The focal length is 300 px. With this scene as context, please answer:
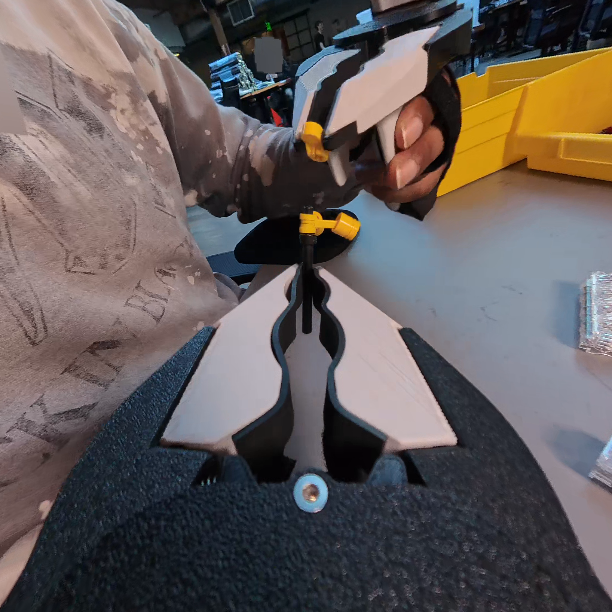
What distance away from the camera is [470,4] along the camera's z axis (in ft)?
6.510

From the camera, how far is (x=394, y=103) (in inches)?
4.95

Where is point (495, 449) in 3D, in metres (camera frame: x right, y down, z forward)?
(0.039, 0.030, 0.063)

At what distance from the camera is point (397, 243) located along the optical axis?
14.23 inches

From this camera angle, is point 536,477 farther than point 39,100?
No

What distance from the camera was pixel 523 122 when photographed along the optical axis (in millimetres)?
381

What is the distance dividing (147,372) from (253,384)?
17.4cm

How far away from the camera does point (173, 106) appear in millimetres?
323

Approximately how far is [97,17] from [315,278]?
0.301 metres

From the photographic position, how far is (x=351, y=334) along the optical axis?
94 millimetres

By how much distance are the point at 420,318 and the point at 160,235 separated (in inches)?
9.18

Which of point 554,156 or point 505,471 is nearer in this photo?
point 505,471

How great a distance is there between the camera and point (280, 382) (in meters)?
0.078

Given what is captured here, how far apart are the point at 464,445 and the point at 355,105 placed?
12.0 centimetres

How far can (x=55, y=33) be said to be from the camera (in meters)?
0.212

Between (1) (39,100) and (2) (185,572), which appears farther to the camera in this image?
(1) (39,100)

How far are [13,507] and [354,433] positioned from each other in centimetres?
20.5

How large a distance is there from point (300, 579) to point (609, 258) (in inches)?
13.23

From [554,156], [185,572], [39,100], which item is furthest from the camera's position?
[554,156]

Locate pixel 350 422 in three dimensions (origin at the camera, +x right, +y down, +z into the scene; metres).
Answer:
(0.010, 0.026, 0.069)

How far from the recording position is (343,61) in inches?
6.00

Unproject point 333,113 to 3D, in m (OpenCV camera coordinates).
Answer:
(0.011, -0.074, 0.114)

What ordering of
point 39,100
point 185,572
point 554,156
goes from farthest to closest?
1. point 554,156
2. point 39,100
3. point 185,572
